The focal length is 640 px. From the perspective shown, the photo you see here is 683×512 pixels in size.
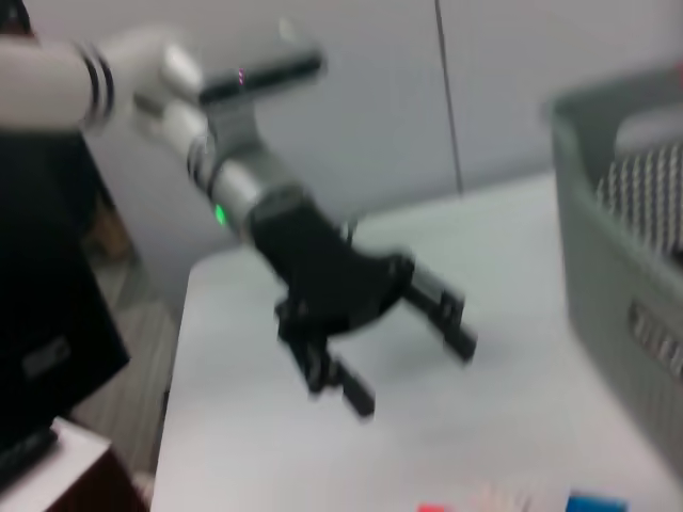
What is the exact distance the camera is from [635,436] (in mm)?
415

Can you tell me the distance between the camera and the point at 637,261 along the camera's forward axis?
34.3cm

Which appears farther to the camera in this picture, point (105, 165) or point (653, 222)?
point (105, 165)

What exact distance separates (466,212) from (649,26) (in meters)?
0.268

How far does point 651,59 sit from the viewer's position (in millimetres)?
698

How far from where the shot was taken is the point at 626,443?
1.353 feet

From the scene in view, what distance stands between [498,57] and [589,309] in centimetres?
34.0

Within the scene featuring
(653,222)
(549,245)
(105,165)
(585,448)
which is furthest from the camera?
(105,165)

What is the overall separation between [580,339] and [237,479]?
269 millimetres

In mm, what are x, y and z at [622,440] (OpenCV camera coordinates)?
(174, 115, 415)

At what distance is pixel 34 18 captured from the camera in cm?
62.0

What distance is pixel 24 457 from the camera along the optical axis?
2.598 feet

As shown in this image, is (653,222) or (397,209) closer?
(653,222)

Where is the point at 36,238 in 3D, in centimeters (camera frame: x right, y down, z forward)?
(-29.8, -2.0, 62.5)

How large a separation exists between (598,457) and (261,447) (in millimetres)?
231

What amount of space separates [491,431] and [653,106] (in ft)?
0.839

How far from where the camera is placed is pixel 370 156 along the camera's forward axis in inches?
28.39

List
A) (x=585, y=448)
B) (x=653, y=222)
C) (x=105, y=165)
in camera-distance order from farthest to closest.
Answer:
(x=105, y=165), (x=653, y=222), (x=585, y=448)

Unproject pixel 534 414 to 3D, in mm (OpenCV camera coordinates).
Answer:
(128, 107, 448)

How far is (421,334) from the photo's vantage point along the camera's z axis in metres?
0.544

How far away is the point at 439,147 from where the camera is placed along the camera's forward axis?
723mm

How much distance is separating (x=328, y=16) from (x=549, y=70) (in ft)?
0.792
